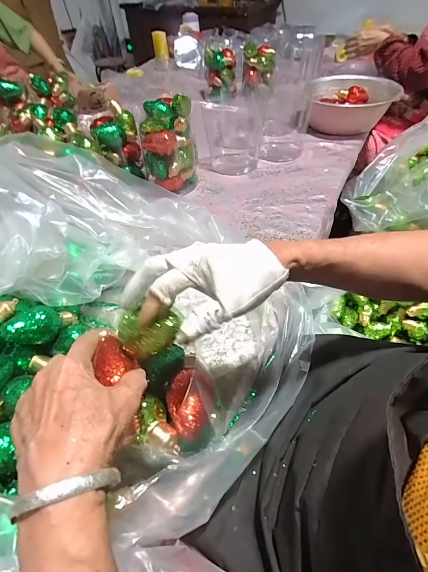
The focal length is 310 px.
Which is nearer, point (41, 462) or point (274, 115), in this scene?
point (41, 462)

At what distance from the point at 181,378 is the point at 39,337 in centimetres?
21.8

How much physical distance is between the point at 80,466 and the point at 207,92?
139.4cm

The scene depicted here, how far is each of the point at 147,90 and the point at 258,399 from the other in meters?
1.427

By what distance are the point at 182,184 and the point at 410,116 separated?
2.998 feet

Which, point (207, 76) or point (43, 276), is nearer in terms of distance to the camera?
point (43, 276)

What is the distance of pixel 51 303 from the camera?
0.461m

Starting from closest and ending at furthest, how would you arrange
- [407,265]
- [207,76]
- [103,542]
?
[103,542] < [407,265] < [207,76]

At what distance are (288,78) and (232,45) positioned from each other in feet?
1.092

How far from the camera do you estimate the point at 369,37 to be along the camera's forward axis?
1.048 metres

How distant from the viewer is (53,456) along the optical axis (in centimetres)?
17.9

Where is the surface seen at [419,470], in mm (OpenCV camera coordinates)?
(109, 98, 164)

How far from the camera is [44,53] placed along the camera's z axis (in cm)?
145.2

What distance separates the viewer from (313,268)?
0.282m

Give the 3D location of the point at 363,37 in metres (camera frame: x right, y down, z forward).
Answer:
(0.512, -0.846, 1.050)

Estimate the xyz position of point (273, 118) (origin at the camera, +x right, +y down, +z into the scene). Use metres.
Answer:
(0.201, -0.563, 1.035)

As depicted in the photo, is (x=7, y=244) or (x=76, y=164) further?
(x=76, y=164)

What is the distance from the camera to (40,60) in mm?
1481

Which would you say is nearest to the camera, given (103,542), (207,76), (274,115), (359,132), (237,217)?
(103,542)

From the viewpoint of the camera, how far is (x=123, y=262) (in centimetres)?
52.0

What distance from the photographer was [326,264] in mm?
282

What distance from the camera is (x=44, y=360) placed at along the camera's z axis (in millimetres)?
433

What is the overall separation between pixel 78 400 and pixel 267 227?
1.704ft
